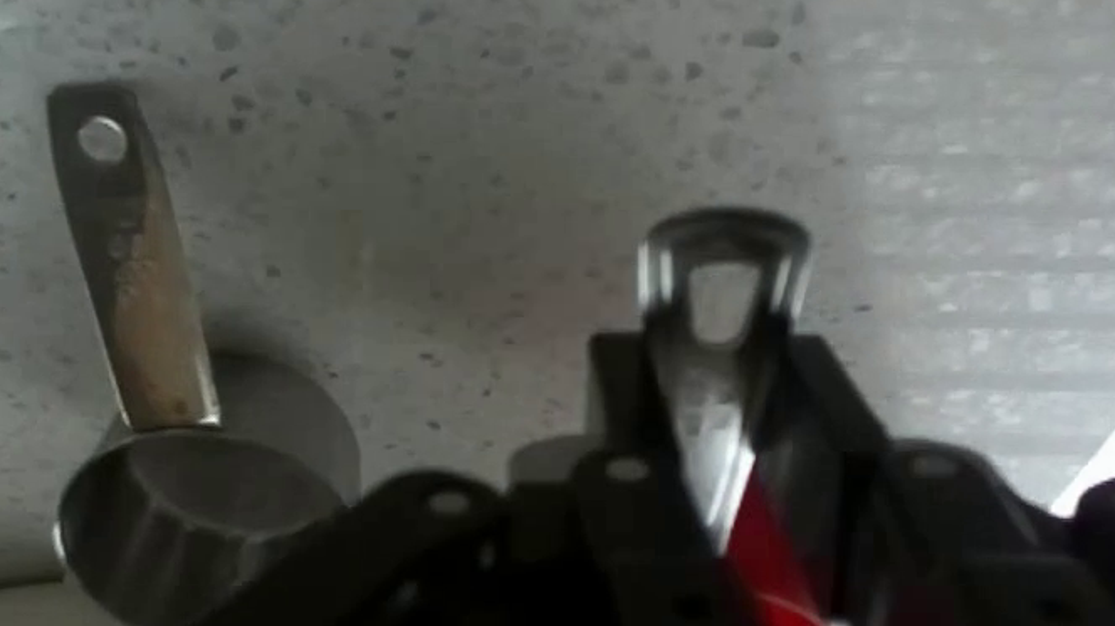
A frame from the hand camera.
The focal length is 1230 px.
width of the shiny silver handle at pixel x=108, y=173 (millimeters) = 17
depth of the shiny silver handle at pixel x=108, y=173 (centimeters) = 20
